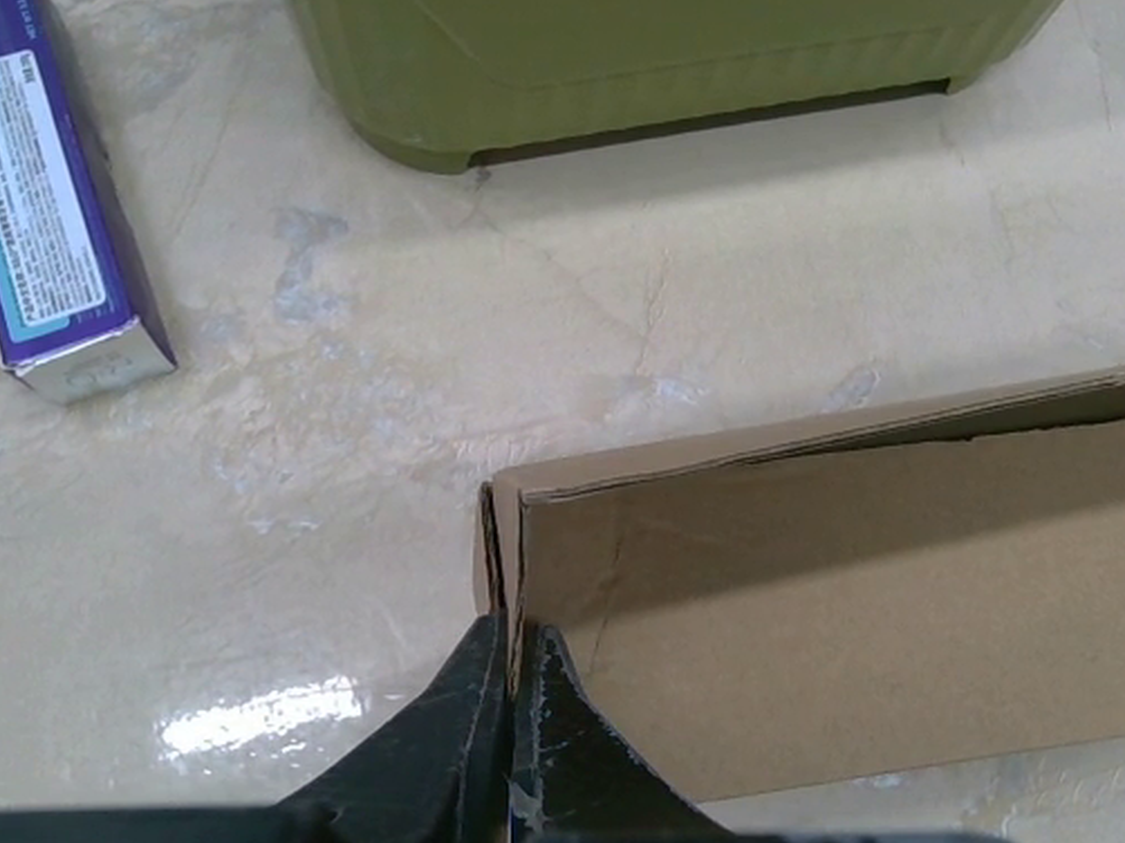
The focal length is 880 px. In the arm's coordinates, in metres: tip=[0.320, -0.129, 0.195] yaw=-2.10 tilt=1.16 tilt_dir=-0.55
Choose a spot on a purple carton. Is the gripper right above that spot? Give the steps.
Purple carton: pixel (63, 274)
Spot straight below the gripper: (515, 720)
Gap right in the image ≈ -0.168 m
Gap up in the image ≈ 0.154 m
Image right, in the arm's axes = (cos(yaw), sin(yaw)) = (cos(-2.10), sin(-2.10)) = (-0.505, -0.863)
Image up, in the arm's axes = (-sin(yaw), cos(yaw)) = (0.863, -0.505)
Move = gap right × image right + gap up × image up = -0.168 × (-0.505, -0.863) + 0.154 × (0.863, -0.505) = (0.218, 0.067) m
Target = tip + move = (0.320, -0.129) + (0.218, 0.067) = (0.538, -0.062) m
Length of the move = √(0.218² + 0.067²) = 0.228 m
Lined up (within 0.02 m)? 0.228 ≥ 0.02, so no
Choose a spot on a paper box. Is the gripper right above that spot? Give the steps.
Paper box: pixel (924, 584)
Spot straight below the gripper: (515, 720)
Gap right in the image ≈ 0.077 m
Gap up in the image ≈ 0.013 m
Image right, in the arm's axes = (cos(yaw), sin(yaw)) = (cos(-2.10), sin(-2.10)) = (-0.505, -0.863)
Image up, in the arm's axes = (-sin(yaw), cos(yaw)) = (0.863, -0.505)
Move = gap right × image right + gap up × image up = 0.077 × (-0.505, -0.863) + 0.013 × (0.863, -0.505) = (-0.028, -0.073) m
Target = tip + move = (0.320, -0.129) + (-0.028, -0.073) = (0.292, -0.202) m
Length of the move = √((-0.028)² + (-0.073)²) = 0.078 m
Lined up (within 0.02 m)? 0.078 ≥ 0.02, so no
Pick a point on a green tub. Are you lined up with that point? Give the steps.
Green tub: pixel (451, 52)
Spot straight below the gripper: (515, 720)
Gap right in the image ≈ -0.027 m
Gap up in the image ≈ 0.222 m
Image right, in the arm's axes = (cos(yaw), sin(yaw)) = (cos(-2.10), sin(-2.10)) = (-0.505, -0.863)
Image up, in the arm's axes = (-sin(yaw), cos(yaw)) = (0.863, -0.505)
Move = gap right × image right + gap up × image up = -0.027 × (-0.505, -0.863) + 0.222 × (0.863, -0.505) = (0.205, -0.089) m
Target = tip + move = (0.320, -0.129) + (0.205, -0.089) = (0.525, -0.218) m
Length of the move = √(0.205² + (-0.089)²) = 0.223 m
Lined up (within 0.02 m)? 0.223 ≥ 0.02, so no
